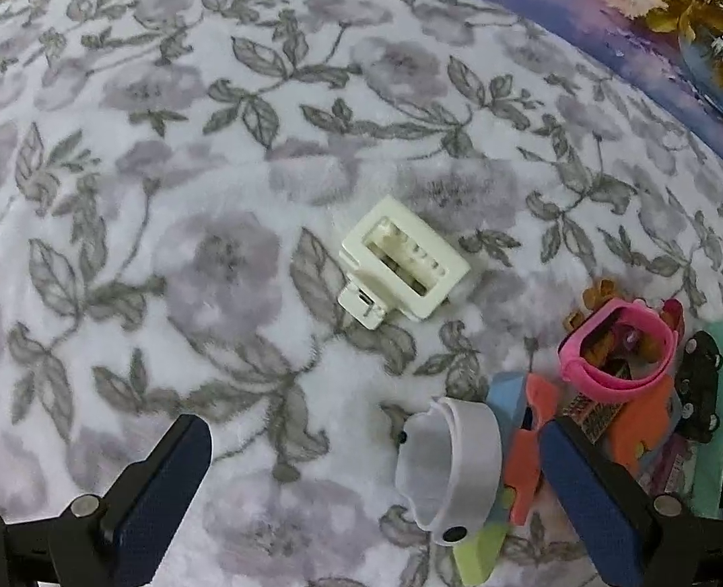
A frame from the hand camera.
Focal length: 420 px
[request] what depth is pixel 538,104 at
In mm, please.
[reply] 269 millimeters, roughly.
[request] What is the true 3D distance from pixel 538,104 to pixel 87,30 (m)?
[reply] roughly 0.372 meters
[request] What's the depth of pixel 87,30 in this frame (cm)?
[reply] It's roughly 23.4 centimeters from the lens.
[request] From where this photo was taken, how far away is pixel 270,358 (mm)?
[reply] 183 millimeters.
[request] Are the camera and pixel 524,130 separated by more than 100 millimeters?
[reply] Yes.
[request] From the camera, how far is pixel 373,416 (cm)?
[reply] I'd say 18.2 centimeters.
